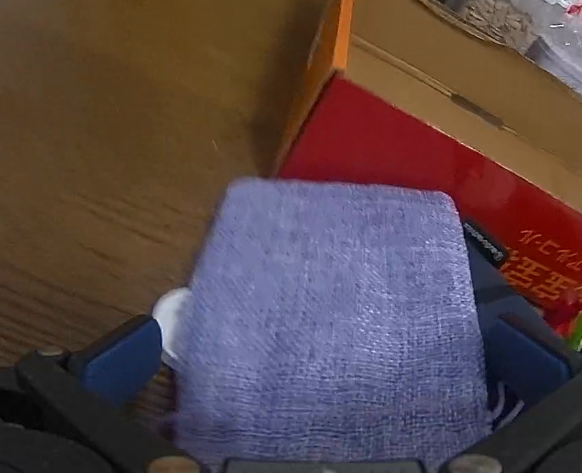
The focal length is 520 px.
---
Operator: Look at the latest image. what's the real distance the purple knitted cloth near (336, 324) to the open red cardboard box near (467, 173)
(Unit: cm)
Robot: approx. 9.9 cm
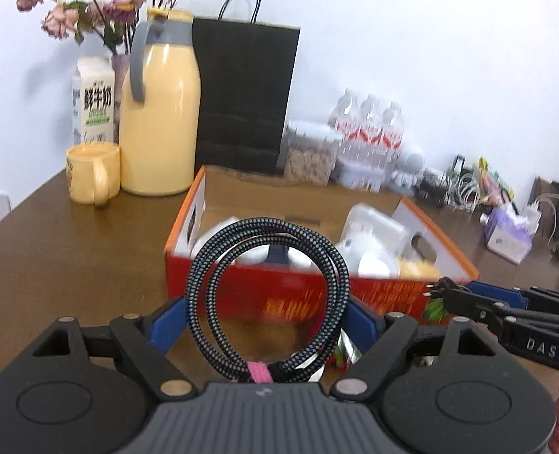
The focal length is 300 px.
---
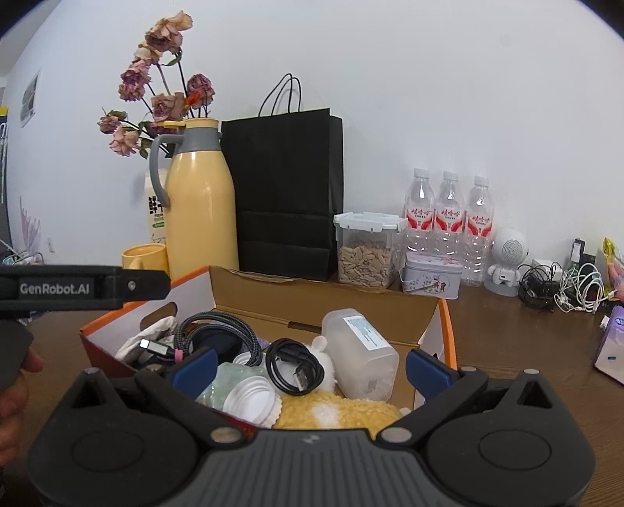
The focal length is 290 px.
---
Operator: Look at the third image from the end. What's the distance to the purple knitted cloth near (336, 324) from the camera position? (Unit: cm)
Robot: approx. 15.2 cm
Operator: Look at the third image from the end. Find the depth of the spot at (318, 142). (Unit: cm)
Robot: approx. 21.3 cm
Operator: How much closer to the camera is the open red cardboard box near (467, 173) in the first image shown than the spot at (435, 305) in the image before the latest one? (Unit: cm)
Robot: 7.2 cm
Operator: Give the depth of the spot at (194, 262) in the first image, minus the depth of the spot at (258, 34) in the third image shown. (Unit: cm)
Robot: -32.1 cm
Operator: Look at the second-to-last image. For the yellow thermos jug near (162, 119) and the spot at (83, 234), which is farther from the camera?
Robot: the yellow thermos jug near (162, 119)
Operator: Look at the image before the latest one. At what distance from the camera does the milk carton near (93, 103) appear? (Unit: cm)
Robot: approx. 44.2 cm
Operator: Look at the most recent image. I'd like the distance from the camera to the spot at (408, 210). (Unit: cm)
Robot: approx. 53.4 cm
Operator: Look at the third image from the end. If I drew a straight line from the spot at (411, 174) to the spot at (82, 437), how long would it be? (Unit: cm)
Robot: approx. 17.7 cm
